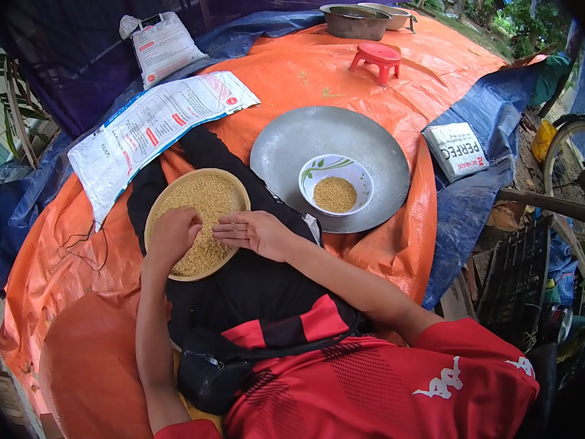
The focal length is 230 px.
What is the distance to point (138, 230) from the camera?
0.496 meters

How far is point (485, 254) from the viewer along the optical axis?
0.513 meters

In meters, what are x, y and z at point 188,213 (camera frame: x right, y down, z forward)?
(-0.175, -0.010, 0.348)

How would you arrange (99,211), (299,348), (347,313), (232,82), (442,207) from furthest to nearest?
(232,82), (99,211), (442,207), (347,313), (299,348)

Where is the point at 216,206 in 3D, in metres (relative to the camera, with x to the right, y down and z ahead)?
(-0.166, -0.028, 0.474)

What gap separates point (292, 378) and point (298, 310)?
4.72 inches

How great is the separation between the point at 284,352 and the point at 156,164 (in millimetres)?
718

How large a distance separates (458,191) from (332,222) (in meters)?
0.382

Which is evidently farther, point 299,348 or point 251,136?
point 251,136

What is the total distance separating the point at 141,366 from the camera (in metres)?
0.252

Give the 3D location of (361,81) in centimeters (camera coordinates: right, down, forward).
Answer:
(31.0, -60.8, 83.2)

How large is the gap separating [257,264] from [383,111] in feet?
2.455

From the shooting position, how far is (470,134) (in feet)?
2.027

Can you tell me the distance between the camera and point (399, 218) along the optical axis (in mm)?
551

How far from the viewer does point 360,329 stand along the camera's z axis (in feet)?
1.160

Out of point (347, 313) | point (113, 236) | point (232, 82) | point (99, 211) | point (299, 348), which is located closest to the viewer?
point (299, 348)

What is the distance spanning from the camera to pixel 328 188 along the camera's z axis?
636mm

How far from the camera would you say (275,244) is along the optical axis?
0.364 meters

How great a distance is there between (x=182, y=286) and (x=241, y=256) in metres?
0.154

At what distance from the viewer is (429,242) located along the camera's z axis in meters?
0.451

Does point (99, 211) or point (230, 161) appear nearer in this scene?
point (230, 161)

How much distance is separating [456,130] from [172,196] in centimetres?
97.1

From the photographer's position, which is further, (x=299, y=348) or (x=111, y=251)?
(x=111, y=251)
